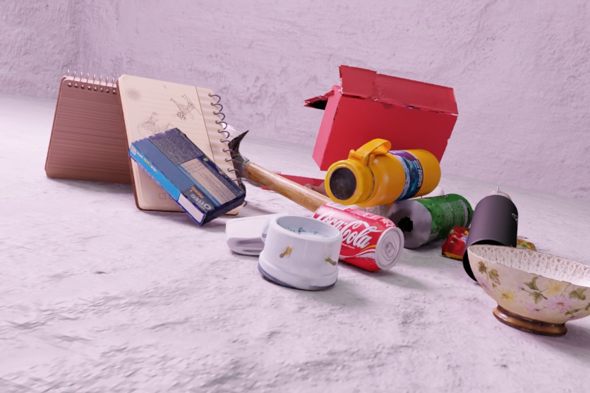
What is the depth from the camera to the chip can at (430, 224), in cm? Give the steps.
Edge pixels: (397, 227), (469, 202)
Actual size across the line of sight ≈ 11.9 cm
Size in the image = √((469 - 397)² + (227 - 202)²) = 76 px
Focal length ≈ 650 px
Distance = focal length · actual size / size in the image = 650 · 11.9 / 76 = 101.8 cm
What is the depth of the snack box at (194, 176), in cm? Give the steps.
Edge pixels: (146, 137), (226, 213)
Actual size across the line of sight ≈ 14.8 cm
Size in the image = √((226 - 146)² + (213 - 137)²) = 110 px
Distance = focal length · actual size / size in the image = 650 · 14.8 / 110 = 87.5 cm
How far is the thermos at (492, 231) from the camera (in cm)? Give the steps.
Edge pixels: (498, 190), (476, 281)
Actual size across the line of sight ≈ 12.6 cm
Size in the image = √((498 - 476)² + (281 - 190)²) = 94 px
Distance = focal length · actual size / size in the image = 650 · 12.6 / 94 = 87.1 cm
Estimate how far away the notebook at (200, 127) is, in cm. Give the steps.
Edge pixels: (177, 83), (177, 211)
Actual size across the line of sight ≈ 18.7 cm
Size in the image = 211 - 83 = 128 px
Distance = focal length · actual size / size in the image = 650 · 18.7 / 128 = 95.0 cm
